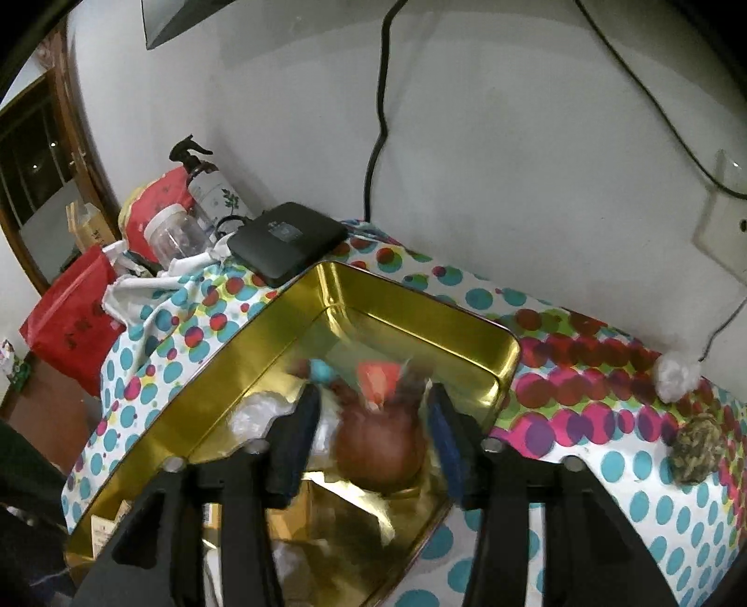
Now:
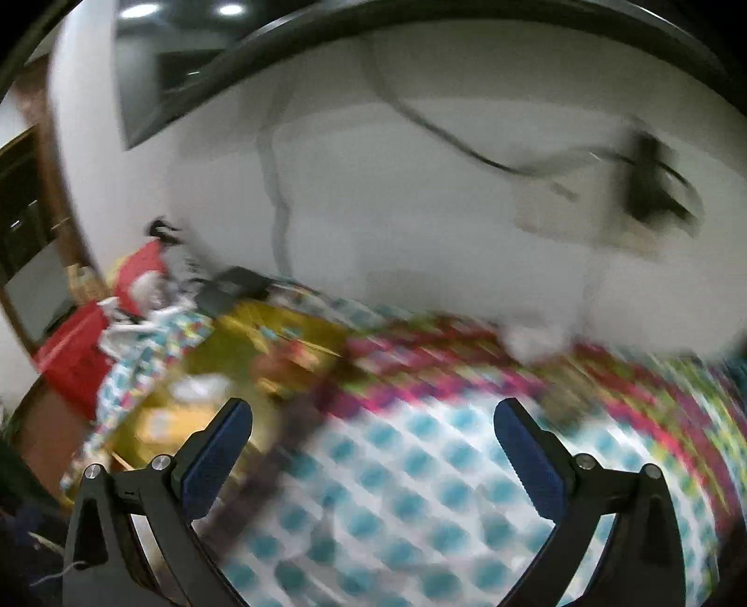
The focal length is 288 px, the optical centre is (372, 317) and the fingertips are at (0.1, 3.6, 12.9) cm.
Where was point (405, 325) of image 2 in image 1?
[536, 319]
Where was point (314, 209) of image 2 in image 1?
[430, 144]
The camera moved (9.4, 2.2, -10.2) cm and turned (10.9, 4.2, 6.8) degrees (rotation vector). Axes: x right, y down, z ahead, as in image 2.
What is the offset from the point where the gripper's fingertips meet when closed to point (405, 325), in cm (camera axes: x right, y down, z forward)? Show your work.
Match in image 1: (536, 319)
Lens distortion: too large to triangulate
Depth by eye ≈ 32.8 cm
Right of the camera = (x − centre x) × depth / focal length = (405 − 372) × 32.8 / 288 = 3.8 cm
Down from the camera = (y − centre y) × depth / focal length = (325 − 317) × 32.8 / 288 = 0.9 cm
From the fingertips = (right, down, depth) − fingertips = (3.8, 0.9, 32.8) − (0.1, 3.6, 12.9) = (3.7, -2.7, 19.9) cm
Between the fingers? no
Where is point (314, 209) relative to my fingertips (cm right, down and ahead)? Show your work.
Match in image 1: (430, 144)
Lens distortion: too large to triangulate
Depth by eye ≈ 32.7 cm
Right of the camera ≈ -7.0 cm
Down from the camera ≈ -13.1 cm
From the fingertips = (right, down, depth) − fingertips = (-7.0, -13.1, 32.7) − (0.1, 3.6, 12.9) = (-7.1, -16.7, 19.8) cm
Between the fingers? no
